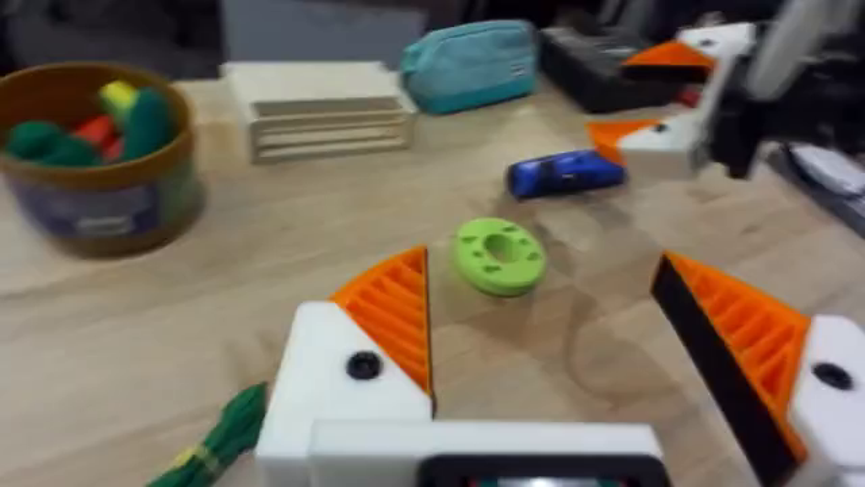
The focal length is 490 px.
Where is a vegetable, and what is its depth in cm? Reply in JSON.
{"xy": [222, 440], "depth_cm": 29.7}
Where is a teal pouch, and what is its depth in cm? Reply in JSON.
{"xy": [472, 61], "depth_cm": 64.6}
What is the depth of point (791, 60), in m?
0.300
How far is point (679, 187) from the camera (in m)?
0.671
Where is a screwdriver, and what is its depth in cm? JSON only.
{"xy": [568, 172], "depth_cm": 56.7}
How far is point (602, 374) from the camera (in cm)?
42.6
